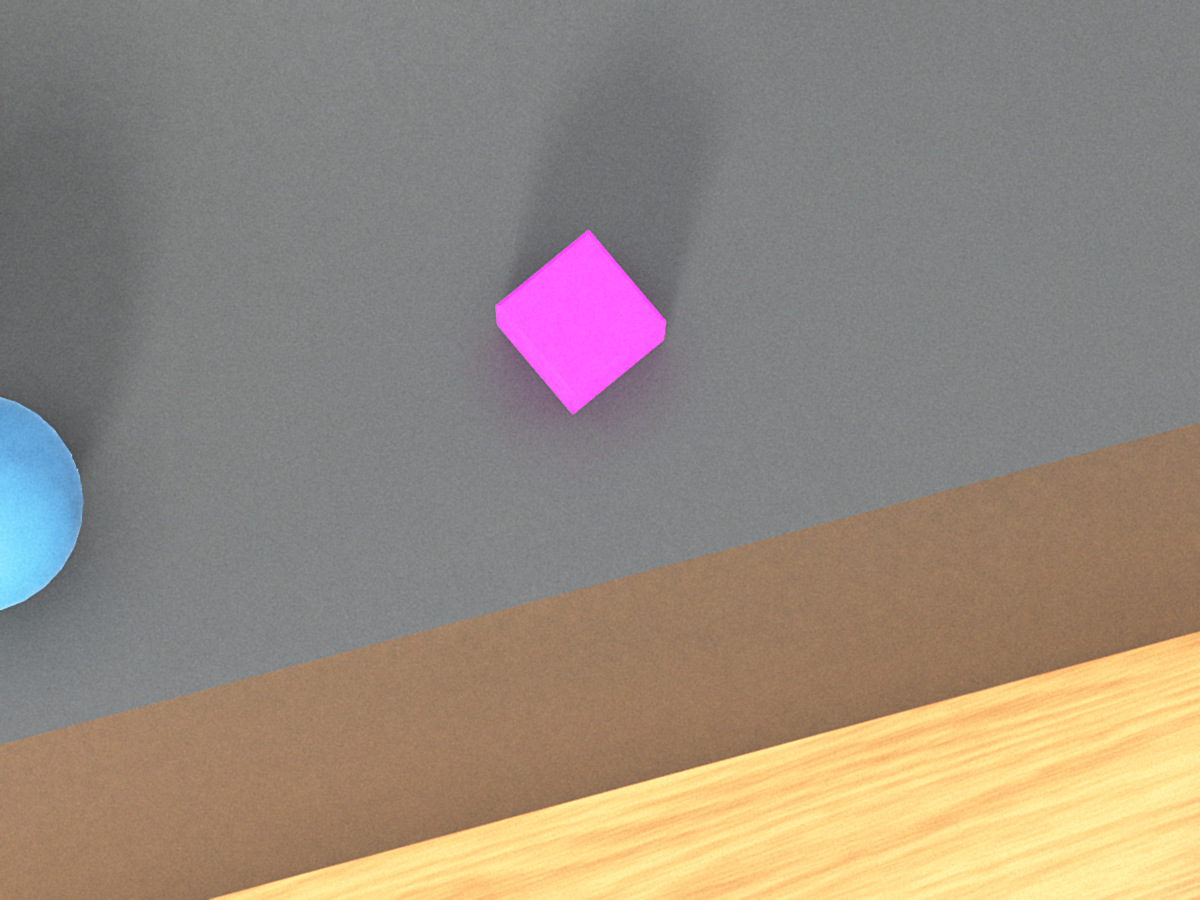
The distance from the camera to the block at (580, 321) is 92.9 cm.
The distance from the camera to the spot at pixel (454, 471) is 94.7 cm.
The distance from the camera to the spot at pixel (673, 257) is 95.3 cm.
The distance from the camera to the spot at pixel (491, 804) is 138.2 cm.
The distance from the camera to the spot at pixel (175, 245) is 95.3 cm.
The distance from the camera to the spot at pixel (977, 30) is 96.0 cm.
